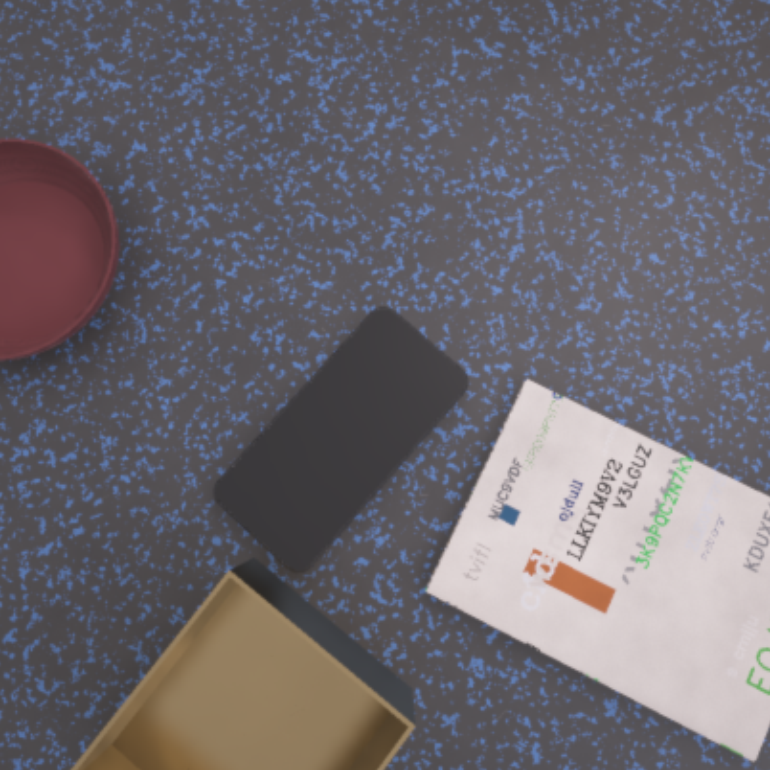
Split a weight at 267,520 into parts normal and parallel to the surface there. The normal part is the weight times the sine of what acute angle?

about 90 deg

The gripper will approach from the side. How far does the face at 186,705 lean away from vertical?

about 90 deg

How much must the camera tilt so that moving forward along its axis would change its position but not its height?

about 82 deg

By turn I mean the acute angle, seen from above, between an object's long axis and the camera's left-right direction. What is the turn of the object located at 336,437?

about 48 deg

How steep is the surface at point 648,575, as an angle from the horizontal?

about 0 deg

